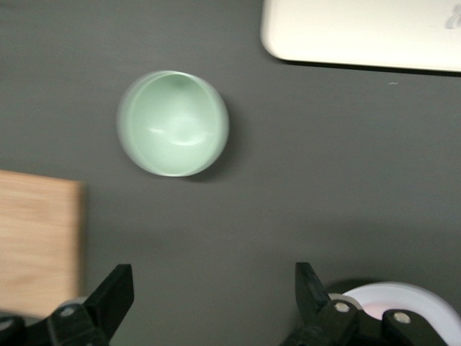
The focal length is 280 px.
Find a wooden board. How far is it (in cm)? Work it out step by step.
Pixel: (40, 207)
Opposite edges: (41, 176), (41, 316)
Apparent span = 316 - 176 = 140 px
True span ≈ 24.0 cm
Depth = focal length * true span / apparent span = 280 * 24.0 / 140 = 48.0 cm
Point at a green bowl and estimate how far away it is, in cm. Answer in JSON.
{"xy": [173, 119], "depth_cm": 41.0}
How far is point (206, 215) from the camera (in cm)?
42.7
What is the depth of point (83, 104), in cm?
42.8
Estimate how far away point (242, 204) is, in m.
0.418
